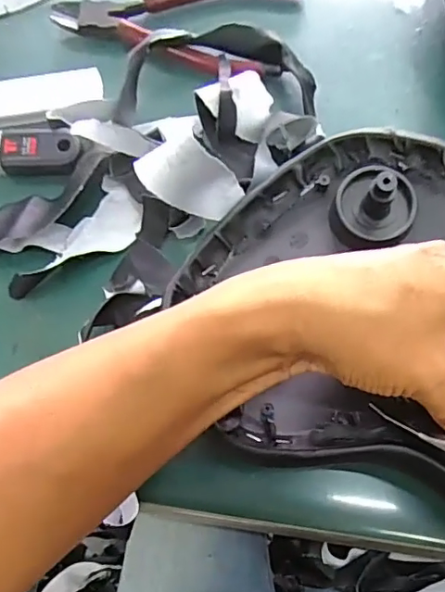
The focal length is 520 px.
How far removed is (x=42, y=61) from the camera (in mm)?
390

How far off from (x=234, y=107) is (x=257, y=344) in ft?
0.667

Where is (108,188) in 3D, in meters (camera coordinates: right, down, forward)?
(-0.070, -0.063, 0.348)

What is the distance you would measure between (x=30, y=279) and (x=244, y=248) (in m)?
0.134

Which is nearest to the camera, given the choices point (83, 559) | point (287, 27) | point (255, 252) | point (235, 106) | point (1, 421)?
point (1, 421)

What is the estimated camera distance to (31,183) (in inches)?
14.04

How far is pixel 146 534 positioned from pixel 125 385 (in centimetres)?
30.7

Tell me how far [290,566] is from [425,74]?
412mm

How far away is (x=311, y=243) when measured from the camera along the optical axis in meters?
0.286

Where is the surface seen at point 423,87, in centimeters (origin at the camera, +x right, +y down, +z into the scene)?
(12.8, -12.8, 35.6)

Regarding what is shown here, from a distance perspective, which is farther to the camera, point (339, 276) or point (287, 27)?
point (287, 27)

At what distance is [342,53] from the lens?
368mm

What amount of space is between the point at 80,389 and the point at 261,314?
66mm

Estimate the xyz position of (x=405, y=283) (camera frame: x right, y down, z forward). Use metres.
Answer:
(0.066, -0.004, 0.189)

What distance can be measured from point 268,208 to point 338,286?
12.0 cm

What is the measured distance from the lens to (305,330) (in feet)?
0.595

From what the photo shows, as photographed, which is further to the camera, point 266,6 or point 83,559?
point 83,559

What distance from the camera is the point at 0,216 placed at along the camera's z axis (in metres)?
0.347

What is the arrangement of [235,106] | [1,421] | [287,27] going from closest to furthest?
[1,421] < [235,106] < [287,27]

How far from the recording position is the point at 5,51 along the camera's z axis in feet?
1.307

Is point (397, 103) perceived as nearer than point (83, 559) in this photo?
Yes

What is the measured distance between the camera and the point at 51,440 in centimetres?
16.8

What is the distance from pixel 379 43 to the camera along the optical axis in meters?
0.370
